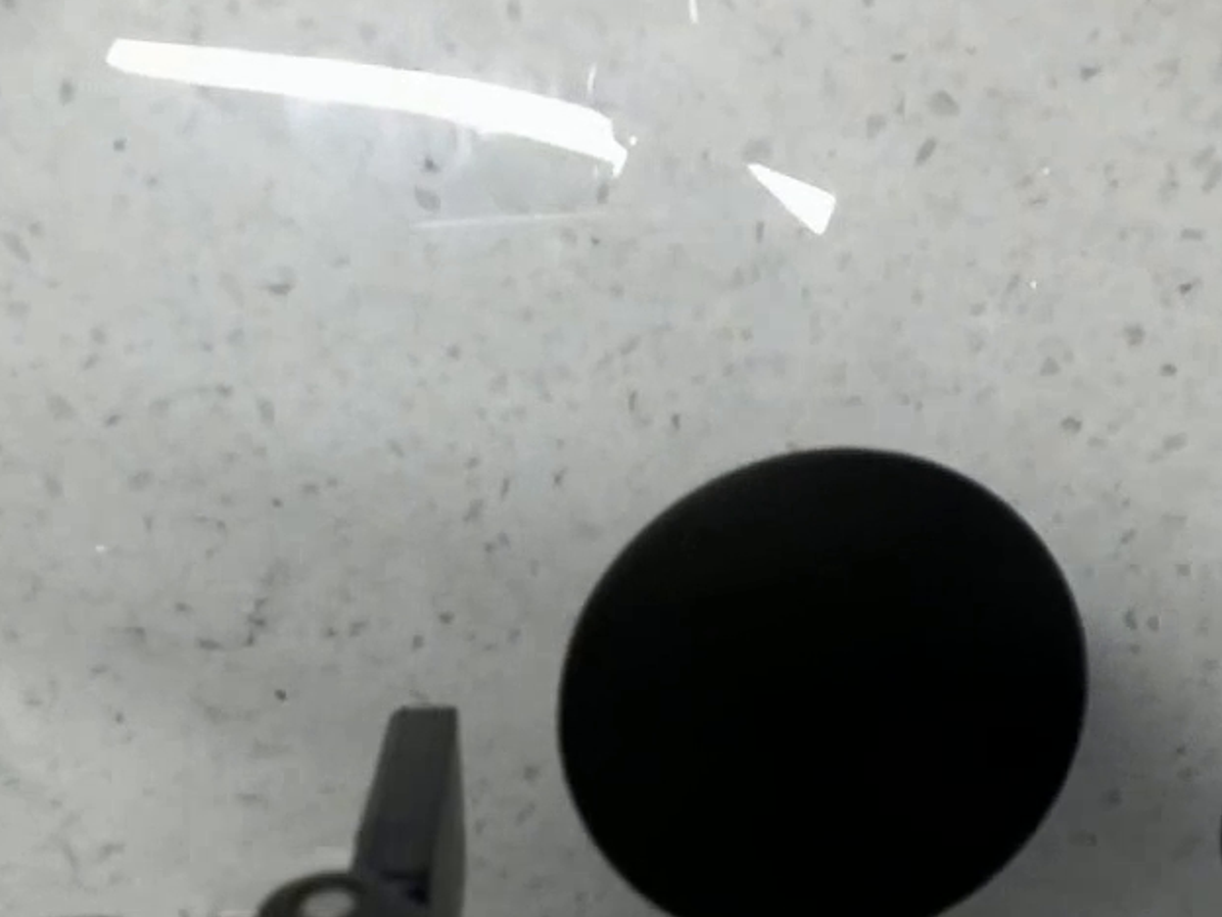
**distance from camera to the knob?**
Looking through the camera, the knob is about 15.1 cm away.

**4 cm wide hole, the knob pass or not
True or false?**
False.

